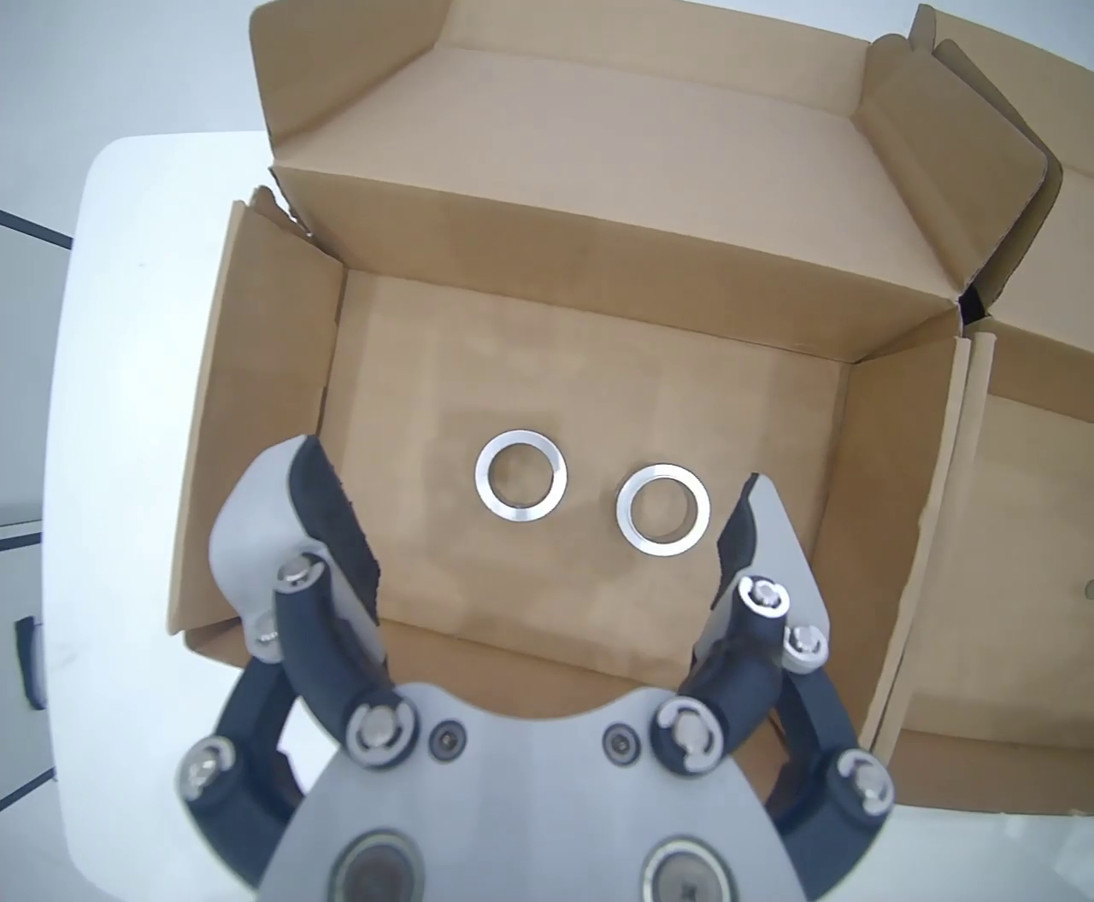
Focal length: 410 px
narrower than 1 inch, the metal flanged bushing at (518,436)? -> Nope
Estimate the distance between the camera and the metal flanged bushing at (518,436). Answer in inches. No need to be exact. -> 9 inches
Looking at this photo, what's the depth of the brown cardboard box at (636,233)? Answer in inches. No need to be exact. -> 7 inches
